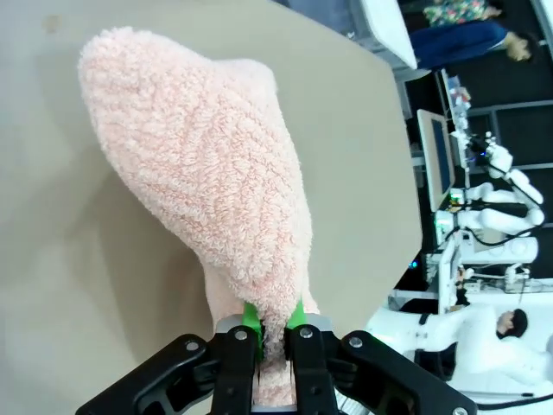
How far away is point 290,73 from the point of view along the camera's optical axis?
43.3 cm

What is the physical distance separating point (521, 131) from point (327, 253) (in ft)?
14.239

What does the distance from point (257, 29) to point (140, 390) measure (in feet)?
1.400

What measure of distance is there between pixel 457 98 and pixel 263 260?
414.8 centimetres

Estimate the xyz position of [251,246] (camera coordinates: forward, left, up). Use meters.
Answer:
(0.126, 0.010, -0.014)

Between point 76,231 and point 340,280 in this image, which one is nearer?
point 76,231

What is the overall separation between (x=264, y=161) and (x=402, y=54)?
121.9cm

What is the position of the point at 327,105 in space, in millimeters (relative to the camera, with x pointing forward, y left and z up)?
(512, -89, 182)

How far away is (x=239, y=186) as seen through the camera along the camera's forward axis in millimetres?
121

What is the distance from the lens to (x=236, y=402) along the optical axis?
83 millimetres

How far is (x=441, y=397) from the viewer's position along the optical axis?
0.253 feet

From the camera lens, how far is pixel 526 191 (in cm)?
142.1

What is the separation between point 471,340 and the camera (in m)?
0.677

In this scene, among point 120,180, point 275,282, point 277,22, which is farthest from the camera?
point 277,22

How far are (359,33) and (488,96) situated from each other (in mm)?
3696

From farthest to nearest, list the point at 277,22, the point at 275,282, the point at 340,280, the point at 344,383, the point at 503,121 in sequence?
1. the point at 503,121
2. the point at 340,280
3. the point at 277,22
4. the point at 275,282
5. the point at 344,383

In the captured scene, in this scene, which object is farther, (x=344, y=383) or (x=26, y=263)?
(x=26, y=263)

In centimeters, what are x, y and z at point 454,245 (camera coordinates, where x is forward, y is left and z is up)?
(211.5, -136.5, -25.5)

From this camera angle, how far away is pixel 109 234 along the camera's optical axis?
0.224 m

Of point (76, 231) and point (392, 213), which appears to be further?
point (392, 213)

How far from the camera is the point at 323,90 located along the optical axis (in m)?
0.506

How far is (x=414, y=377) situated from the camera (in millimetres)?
89

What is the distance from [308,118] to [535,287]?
485.8cm
